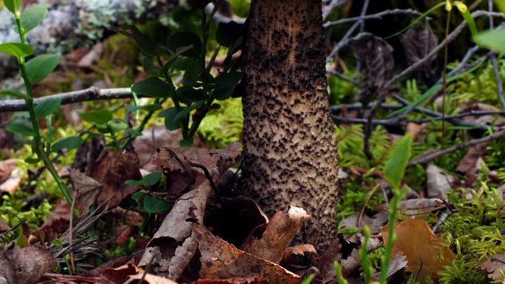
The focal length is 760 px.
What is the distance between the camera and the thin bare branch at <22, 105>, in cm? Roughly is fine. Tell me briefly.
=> Roughly 27 cm from the viewpoint.
